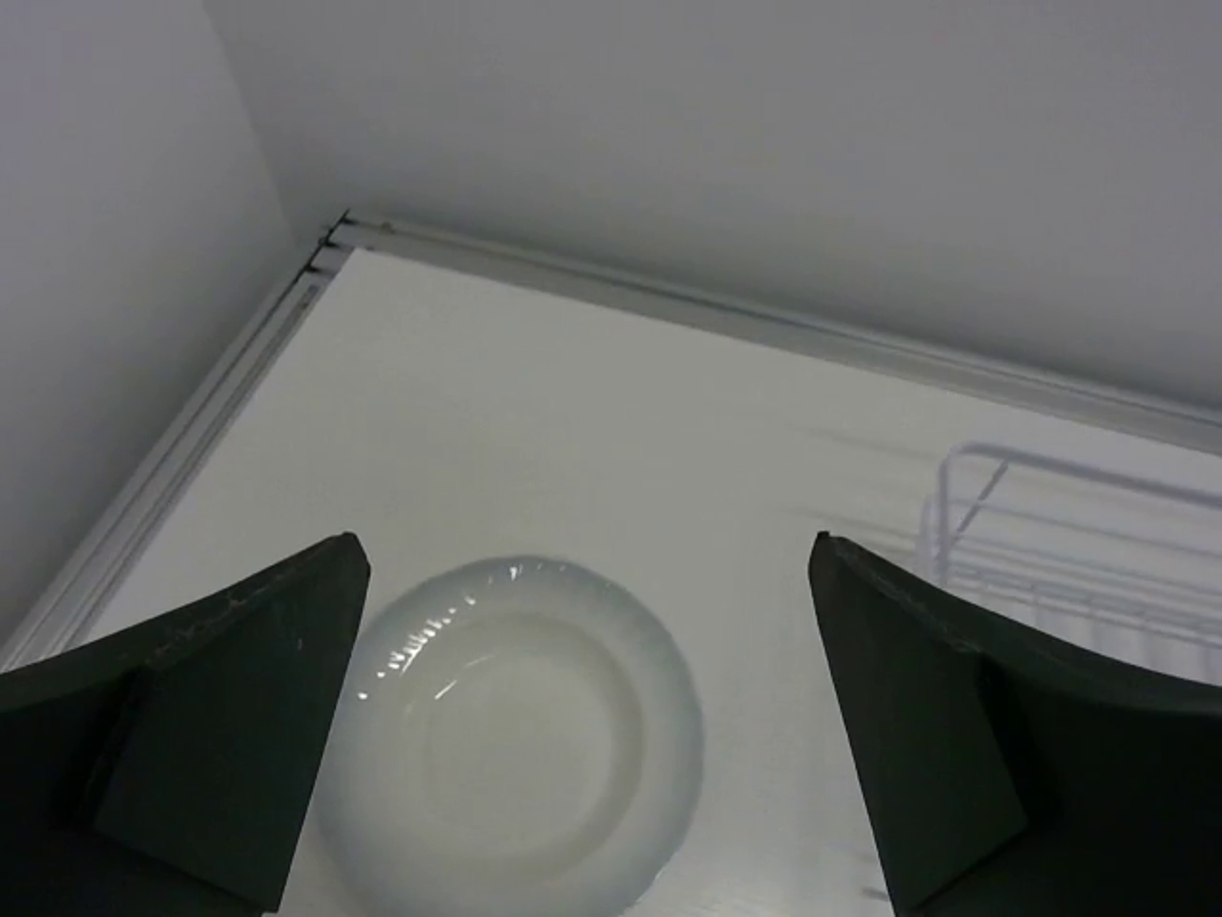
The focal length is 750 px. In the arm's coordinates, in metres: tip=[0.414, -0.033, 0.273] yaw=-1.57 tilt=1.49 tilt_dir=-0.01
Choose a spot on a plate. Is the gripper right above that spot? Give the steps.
Plate: at (516, 763)
Where the gripper would land: (562, 810)
Error right in the picture ≈ -0.024 m
Error up in the picture ≈ 0.022 m
Picture right, in the arm's axes = (cos(yaw), sin(yaw)) = (cos(-1.57), sin(-1.57)) = (0.001, -1.000)
Picture up, in the arm's axes = (-sin(yaw), cos(yaw)) = (1.000, 0.001)
Move = error right × picture right + error up × picture up = -0.024 × (0.001, -1.000) + 0.022 × (1.000, 0.001) = (0.022, 0.024) m
Target = tip + move = (0.414, -0.033) + (0.022, 0.024) = (0.436, -0.009) m
Distance to move = √(0.022² + 0.024²) = 0.033 m
Lined up (within 0.02 m)? 0.033 ≥ 0.02, so no
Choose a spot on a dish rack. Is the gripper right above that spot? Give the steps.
Dish rack: at (1093, 554)
Where the gripper would land: (562, 810)
Error right in the picture ≈ 0.322 m
Error up in the picture ≈ 0.146 m
Picture right, in the arm's axes = (cos(yaw), sin(yaw)) = (cos(-1.57), sin(-1.57)) = (0.001, -1.000)
Picture up, in the arm's axes = (-sin(yaw), cos(yaw)) = (1.000, 0.001)
Move = error right × picture right + error up × picture up = 0.322 × (0.001, -1.000) + 0.146 × (1.000, 0.001) = (0.146, -0.322) m
Target = tip + move = (0.414, -0.033) + (0.146, -0.322) = (0.560, -0.355) m
Distance to move = √(0.146² + (-0.322)²) = 0.354 m
Lined up (within 0.02 m)? 0.354 ≥ 0.02, so no
